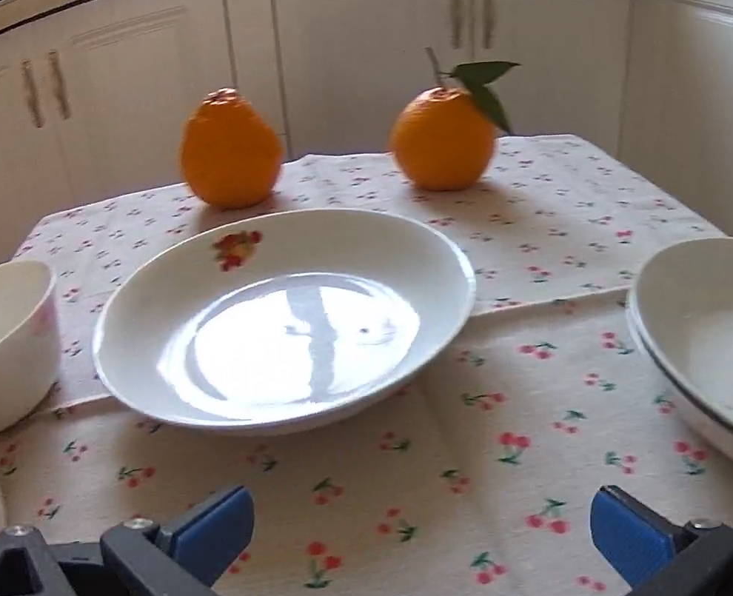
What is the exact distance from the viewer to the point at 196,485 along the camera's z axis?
20.2 centimetres

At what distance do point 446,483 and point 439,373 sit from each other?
6.3 cm

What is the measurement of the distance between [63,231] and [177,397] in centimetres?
29.5

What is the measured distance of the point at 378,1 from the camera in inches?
36.79

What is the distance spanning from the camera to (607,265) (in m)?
0.316

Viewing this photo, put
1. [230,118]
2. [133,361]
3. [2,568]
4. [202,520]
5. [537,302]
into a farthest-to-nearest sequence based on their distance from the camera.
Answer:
[230,118]
[537,302]
[133,361]
[202,520]
[2,568]

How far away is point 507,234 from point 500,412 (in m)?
0.170

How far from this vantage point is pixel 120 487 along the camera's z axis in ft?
0.664

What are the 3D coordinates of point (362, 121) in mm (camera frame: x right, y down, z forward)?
(-13, -353, 1062)

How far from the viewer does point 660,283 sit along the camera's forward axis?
0.788ft

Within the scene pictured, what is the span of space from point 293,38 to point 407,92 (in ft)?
0.820

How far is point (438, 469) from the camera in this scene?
7.82 inches

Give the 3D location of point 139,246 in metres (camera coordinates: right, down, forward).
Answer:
(-0.171, -0.041, 0.390)

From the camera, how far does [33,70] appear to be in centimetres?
85.0

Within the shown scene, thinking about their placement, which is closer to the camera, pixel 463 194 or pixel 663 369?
pixel 663 369

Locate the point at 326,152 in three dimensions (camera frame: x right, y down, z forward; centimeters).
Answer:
(-8.2, -29.1, 108.1)

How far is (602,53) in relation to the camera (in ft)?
3.446

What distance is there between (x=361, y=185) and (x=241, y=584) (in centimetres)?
34.0

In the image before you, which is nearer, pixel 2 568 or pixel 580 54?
pixel 2 568

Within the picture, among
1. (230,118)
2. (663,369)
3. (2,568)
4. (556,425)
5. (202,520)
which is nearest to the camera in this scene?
(2,568)

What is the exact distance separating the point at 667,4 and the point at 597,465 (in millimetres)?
1086

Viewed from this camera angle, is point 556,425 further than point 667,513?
Yes

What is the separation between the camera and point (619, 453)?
19.5 centimetres
